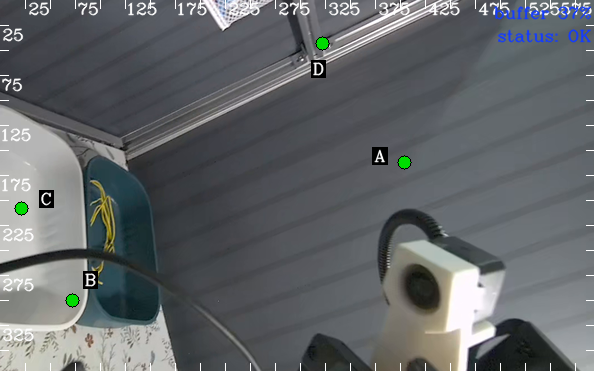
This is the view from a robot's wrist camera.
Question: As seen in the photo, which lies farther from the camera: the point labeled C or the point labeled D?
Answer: The point labeled D.

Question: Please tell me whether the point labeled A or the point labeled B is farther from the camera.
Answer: The point labeled A.

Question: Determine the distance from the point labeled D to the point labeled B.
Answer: 58 cm.

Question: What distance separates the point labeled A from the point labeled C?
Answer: 63 cm.

